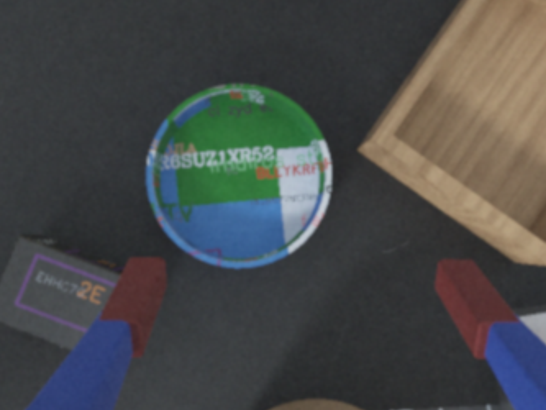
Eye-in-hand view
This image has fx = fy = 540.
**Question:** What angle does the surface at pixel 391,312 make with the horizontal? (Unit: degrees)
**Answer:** 0

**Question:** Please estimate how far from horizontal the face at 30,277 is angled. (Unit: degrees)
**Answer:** 0

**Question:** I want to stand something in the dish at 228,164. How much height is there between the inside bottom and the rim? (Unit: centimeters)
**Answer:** 1.6

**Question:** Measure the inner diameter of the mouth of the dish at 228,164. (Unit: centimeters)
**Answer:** 7.7

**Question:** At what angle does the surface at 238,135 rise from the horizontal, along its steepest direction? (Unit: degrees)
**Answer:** 0

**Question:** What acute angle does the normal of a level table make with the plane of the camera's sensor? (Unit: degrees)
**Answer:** 86

